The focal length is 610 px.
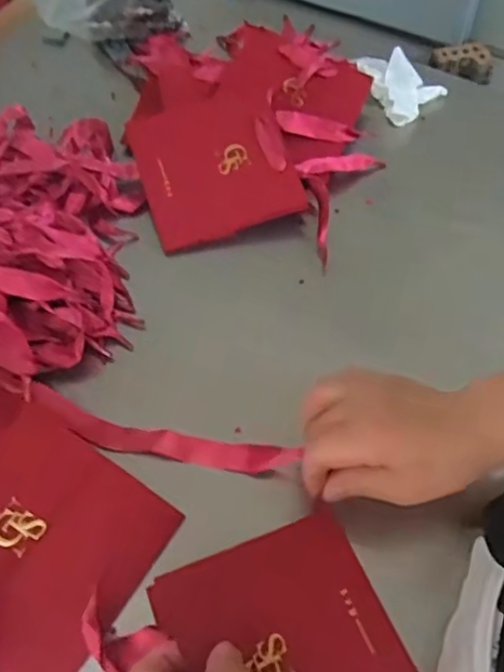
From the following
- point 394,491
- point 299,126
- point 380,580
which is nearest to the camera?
point 394,491

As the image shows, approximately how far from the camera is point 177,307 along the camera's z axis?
90.5 centimetres

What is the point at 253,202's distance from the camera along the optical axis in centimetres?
56.0

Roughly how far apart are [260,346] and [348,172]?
1.258 ft

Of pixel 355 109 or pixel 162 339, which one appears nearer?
pixel 355 109

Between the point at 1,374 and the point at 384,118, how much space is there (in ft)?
1.528

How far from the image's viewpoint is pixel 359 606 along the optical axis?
410 mm

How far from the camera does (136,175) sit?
592mm

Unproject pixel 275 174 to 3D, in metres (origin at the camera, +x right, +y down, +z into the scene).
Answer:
(0.022, -0.150, 0.563)

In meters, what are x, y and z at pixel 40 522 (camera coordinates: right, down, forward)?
(-0.144, 0.126, 0.424)

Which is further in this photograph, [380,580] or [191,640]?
[380,580]

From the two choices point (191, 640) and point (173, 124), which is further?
point (173, 124)

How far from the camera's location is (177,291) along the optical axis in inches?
35.42

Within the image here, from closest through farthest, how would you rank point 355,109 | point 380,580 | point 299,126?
point 380,580 → point 299,126 → point 355,109

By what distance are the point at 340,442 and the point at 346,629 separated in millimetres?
127

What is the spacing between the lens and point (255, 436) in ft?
3.129

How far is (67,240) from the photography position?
0.526m

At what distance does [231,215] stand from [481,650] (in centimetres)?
39.0

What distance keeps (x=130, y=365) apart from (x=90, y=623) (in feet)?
1.768

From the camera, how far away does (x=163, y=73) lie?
629 mm

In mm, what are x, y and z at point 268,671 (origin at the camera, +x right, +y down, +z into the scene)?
(10, 201, 376)

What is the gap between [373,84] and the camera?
25.82 inches

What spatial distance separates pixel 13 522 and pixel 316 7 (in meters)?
2.191
